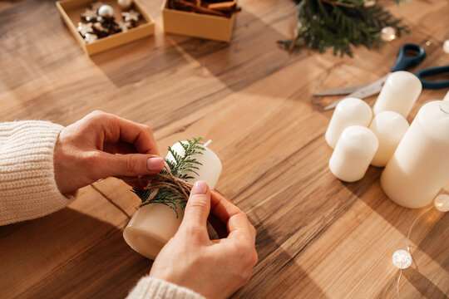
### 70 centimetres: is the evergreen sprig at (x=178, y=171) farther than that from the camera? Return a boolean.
False

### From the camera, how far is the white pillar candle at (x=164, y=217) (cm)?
44.7

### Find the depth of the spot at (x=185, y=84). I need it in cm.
64.4

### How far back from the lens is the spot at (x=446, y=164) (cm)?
48.0

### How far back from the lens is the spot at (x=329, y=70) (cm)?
68.1

